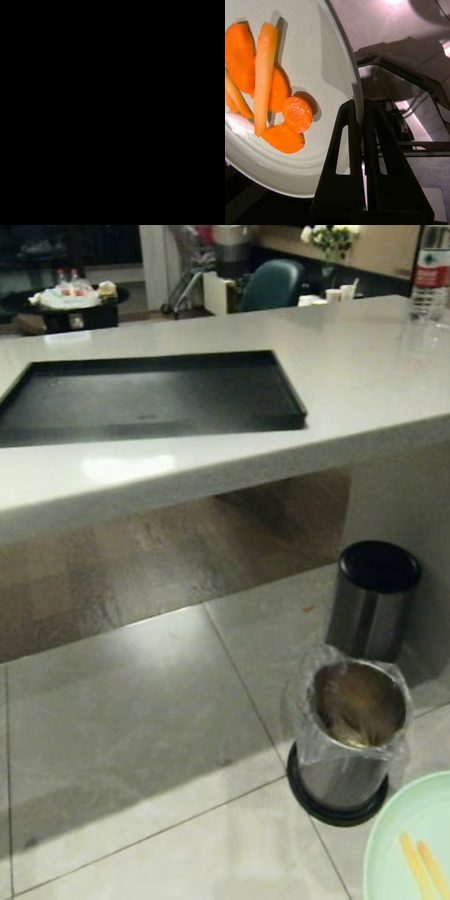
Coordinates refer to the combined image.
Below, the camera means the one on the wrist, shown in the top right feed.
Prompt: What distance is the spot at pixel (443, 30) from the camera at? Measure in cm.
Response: 66.7

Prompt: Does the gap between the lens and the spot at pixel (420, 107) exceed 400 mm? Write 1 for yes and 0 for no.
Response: 1

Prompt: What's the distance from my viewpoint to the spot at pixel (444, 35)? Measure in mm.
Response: 673

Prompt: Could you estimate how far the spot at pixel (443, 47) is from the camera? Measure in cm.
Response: 69.2

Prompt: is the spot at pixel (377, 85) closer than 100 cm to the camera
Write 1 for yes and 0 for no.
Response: 1

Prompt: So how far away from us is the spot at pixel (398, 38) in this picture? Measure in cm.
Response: 73.1

